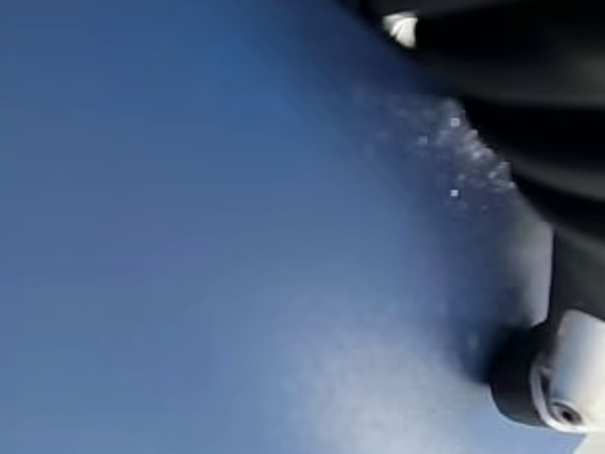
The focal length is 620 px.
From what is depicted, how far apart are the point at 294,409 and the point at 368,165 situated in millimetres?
38

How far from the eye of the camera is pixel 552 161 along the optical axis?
0.07 metres

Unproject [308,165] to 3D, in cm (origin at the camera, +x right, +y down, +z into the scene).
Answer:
(0.1, -0.7, 8.1)

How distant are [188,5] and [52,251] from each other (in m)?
0.03

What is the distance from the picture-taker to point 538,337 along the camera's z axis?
0.11 metres

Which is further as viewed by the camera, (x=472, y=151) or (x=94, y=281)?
(x=472, y=151)

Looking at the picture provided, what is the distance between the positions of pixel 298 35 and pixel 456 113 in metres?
0.03

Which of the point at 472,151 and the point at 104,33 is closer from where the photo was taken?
the point at 104,33

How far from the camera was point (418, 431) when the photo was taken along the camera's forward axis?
0.12 meters

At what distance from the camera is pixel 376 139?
90 millimetres

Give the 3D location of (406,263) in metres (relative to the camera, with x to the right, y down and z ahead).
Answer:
(0.016, 0.006, 0.100)

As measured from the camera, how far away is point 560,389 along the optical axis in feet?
0.34

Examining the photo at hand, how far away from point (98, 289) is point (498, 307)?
0.260ft

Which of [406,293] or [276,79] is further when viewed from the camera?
[406,293]

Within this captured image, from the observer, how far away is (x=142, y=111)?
0.220 ft

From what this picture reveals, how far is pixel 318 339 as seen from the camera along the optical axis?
0.09 metres

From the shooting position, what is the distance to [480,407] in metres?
0.13

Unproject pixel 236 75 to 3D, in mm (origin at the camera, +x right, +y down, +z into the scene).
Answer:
(-7, -16, 73)

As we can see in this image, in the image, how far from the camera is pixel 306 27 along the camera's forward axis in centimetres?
7.8

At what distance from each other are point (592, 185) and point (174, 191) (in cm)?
4.5
